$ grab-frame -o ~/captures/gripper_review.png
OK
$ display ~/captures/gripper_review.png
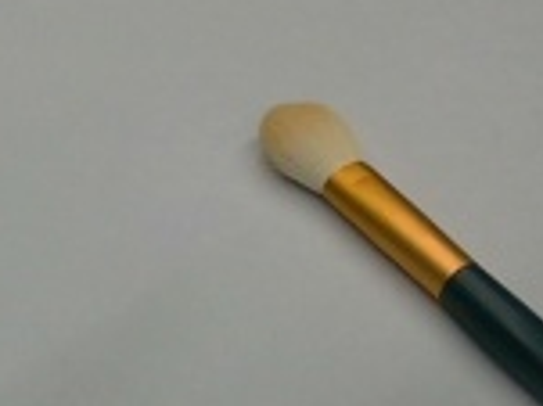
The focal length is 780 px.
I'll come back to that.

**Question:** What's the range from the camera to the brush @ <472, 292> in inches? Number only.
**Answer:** 7.4

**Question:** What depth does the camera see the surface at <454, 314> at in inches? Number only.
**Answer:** 7.4

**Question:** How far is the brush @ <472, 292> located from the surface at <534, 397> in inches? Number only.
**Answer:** 1.0

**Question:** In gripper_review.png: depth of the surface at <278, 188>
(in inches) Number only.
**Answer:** 9.1

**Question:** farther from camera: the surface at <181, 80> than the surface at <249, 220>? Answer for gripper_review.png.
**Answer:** Yep.

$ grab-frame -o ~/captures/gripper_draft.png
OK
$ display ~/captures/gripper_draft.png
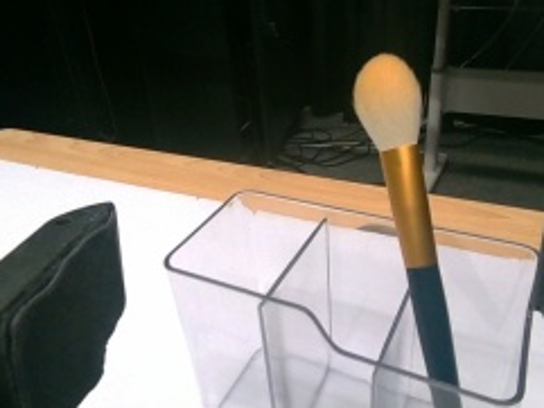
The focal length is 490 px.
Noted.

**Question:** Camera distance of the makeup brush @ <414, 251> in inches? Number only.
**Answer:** 7.1

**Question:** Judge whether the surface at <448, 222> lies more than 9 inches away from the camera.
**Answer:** Yep.

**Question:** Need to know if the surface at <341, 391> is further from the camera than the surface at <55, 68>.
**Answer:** Nope.

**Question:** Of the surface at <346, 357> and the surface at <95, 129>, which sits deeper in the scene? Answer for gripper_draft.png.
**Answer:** surface at <95, 129>

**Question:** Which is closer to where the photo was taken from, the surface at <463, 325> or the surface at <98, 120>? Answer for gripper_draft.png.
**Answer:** surface at <463, 325>

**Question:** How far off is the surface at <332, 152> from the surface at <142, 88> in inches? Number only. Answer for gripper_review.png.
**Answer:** 3.3

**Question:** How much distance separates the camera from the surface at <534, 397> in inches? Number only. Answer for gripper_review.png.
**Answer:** 7.0

